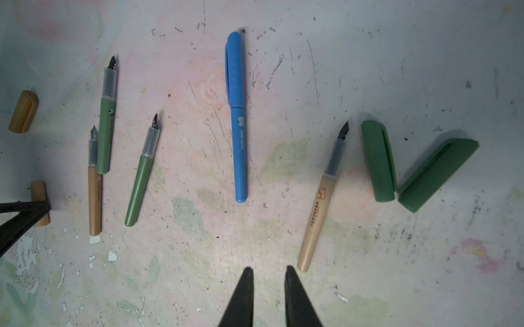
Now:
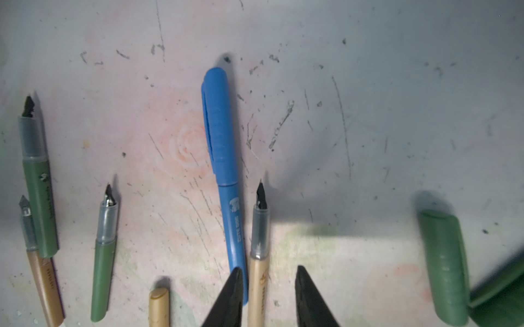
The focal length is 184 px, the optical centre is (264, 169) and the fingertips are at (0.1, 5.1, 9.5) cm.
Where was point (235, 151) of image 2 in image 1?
[244, 87]
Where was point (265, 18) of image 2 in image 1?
[268, 6]
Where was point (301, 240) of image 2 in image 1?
[284, 153]
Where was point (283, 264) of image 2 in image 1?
[271, 173]
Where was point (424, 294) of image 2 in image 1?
[369, 190]
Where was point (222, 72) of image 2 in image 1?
[239, 34]
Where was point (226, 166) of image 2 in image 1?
[237, 93]
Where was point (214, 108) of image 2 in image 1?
[232, 55]
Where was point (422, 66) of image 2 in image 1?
[360, 32]
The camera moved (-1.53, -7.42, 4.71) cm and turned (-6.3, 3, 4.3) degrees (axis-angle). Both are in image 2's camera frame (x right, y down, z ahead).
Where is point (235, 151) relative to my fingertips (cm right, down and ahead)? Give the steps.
In image 1: (244, 87)
Lens distortion: small, but non-square pixels can throw off triangulation
Depth: about 10.7 cm
Right of the camera = (x - centre x) * depth / focal length = (235 - 264) * 10.7 / 184 = -1.7 cm
Down from the camera = (y - centre y) * depth / focal length = (151 - 169) * 10.7 / 184 = -1.0 cm
Offset = (right, down, depth) - fingertips = (-1.7, -1.0, 10.7) - (0.1, 5.1, 9.5) = (-1.8, -6.1, 1.2) cm
Between the fingers? no
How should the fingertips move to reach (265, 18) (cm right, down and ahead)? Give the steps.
In image 1: (268, 6)
Lens distortion: small, but non-square pixels can throw off triangulation
Depth: about 9.7 cm
Right of the camera: about 0.1 cm
Down from the camera: about -7.4 cm
Offset = (right, down, depth) - fingertips = (0.1, -7.4, 9.7) - (0.1, 5.1, 9.5) = (0.0, -12.5, 0.2) cm
Between the fingers? no
